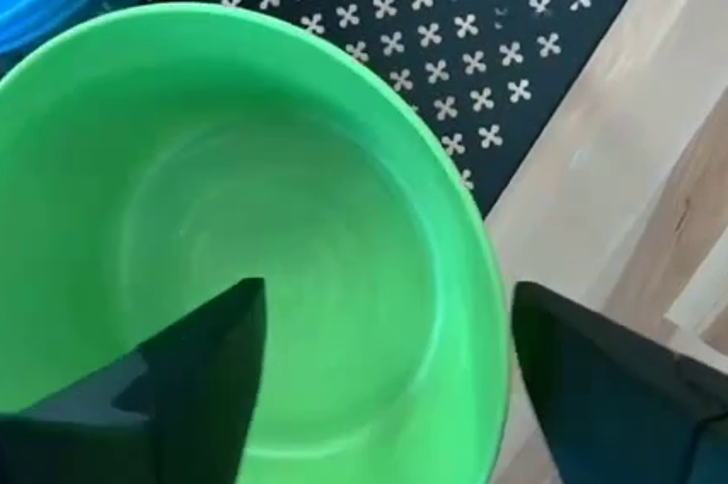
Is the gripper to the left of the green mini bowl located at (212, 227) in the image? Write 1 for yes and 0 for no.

0

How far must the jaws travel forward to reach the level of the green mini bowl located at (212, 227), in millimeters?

57

